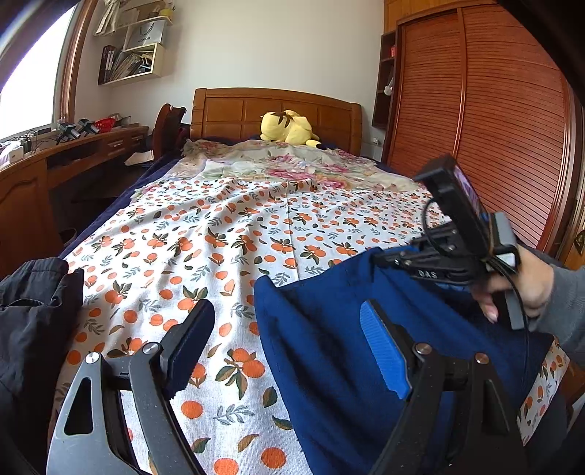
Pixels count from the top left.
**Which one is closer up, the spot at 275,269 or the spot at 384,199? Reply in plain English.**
Between the spot at 275,269 and the spot at 384,199, the one that comes first in depth is the spot at 275,269.

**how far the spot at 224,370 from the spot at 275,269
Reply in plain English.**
In the real scene, the spot at 224,370 and the spot at 275,269 are separated by 0.20 m, point to point.

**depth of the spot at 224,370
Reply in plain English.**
The depth at the spot at 224,370 is 0.20 m.

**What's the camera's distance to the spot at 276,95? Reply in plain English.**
From the lens, the spot at 276,95 is about 1.53 m away.

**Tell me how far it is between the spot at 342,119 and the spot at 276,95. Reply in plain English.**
Straight-line distance, the spot at 342,119 to the spot at 276,95: 0.60 m.

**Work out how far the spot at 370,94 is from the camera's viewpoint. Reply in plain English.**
Along the camera's viewing axis, the spot at 370,94 is 1.67 m out.

